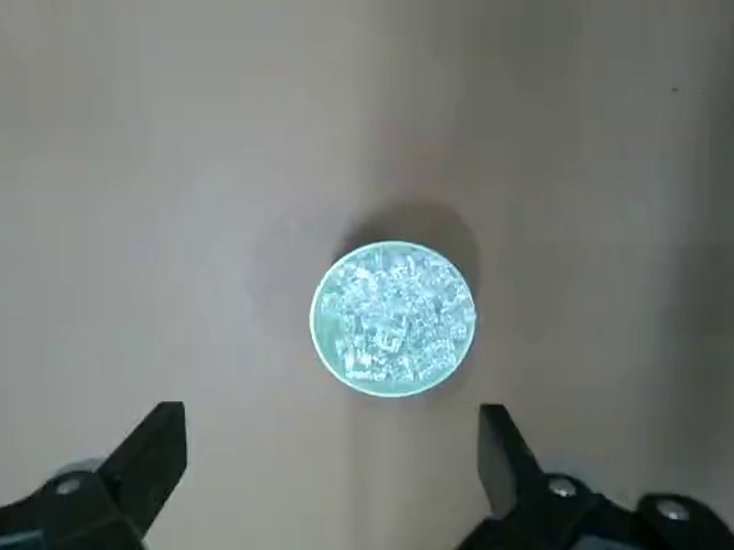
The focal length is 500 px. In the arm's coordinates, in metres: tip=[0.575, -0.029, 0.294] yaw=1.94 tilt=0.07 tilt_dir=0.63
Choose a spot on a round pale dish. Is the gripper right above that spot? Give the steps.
Round pale dish: at (395, 316)
Spot straight below the gripper: (350, 253)
Offset right in the image ≈ 0.037 m
Offset up in the image ≈ -0.056 m
Image right, in the arm's axes = (cos(yaw), sin(yaw)) = (cos(1.94), sin(1.94)) = (-0.361, 0.933)
Image up, in the arm's axes = (-sin(yaw), cos(yaw)) = (-0.933, -0.361)
Move = offset right * image right + offset up * image up = 0.037 * (-0.361, 0.933) + (-0.056) * (-0.933, -0.361) = (0.039, 0.055) m
New position = tip + move = (0.575, -0.029) + (0.039, 0.055) = (0.614, 0.026) m
Distance to move = sqrt(0.039^2 + 0.055^2) = 0.067 m
Lined up (within 0.02 m)? 0.067 >= 0.02, so no
